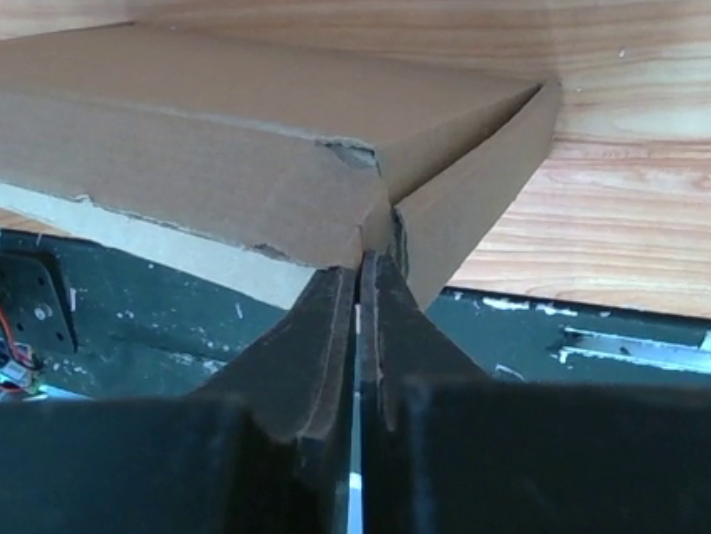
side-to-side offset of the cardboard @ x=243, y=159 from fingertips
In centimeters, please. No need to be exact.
About 2 centimeters left.
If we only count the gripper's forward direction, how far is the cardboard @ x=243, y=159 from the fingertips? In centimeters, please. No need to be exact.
3 centimeters from the fingertips.
